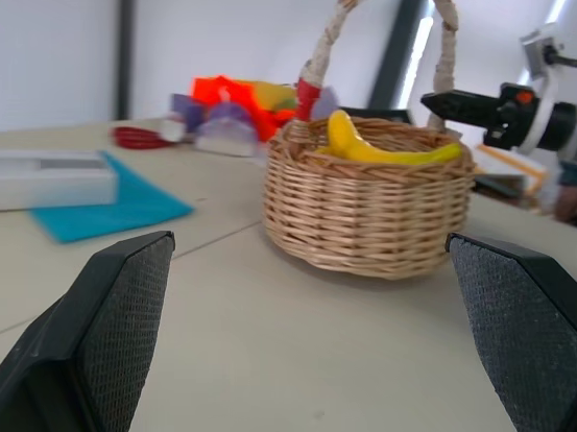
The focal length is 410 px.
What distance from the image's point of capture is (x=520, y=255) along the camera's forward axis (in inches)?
3.07

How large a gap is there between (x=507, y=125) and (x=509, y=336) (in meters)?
0.377

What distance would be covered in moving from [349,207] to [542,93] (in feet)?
0.742

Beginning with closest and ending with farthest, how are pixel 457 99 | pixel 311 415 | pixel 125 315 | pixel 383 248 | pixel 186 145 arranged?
pixel 125 315, pixel 311 415, pixel 383 248, pixel 457 99, pixel 186 145

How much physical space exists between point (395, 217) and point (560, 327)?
26.4 centimetres

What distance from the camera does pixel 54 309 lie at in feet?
0.209

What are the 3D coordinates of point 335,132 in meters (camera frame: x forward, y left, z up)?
(0.382, -0.043, 0.077)

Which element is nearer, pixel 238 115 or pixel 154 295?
pixel 154 295

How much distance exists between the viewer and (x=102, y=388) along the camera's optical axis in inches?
2.49

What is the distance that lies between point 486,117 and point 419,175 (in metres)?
0.144

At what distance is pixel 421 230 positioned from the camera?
33.6 centimetres

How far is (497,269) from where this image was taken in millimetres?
83

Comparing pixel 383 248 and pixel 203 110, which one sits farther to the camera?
pixel 203 110

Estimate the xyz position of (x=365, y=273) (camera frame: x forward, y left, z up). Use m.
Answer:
(0.344, -0.064, -0.048)

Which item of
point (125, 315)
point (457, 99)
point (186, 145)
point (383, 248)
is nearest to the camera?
point (125, 315)

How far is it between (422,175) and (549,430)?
0.877ft

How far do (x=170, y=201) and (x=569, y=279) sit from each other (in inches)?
16.32

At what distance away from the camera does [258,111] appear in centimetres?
72.8

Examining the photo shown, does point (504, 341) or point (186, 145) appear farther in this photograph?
point (186, 145)

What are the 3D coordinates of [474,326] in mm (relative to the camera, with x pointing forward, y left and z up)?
(93, -42, -25)

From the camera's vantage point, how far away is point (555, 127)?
0.382m

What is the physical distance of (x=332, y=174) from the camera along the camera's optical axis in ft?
1.060

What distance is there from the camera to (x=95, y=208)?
1.330 ft
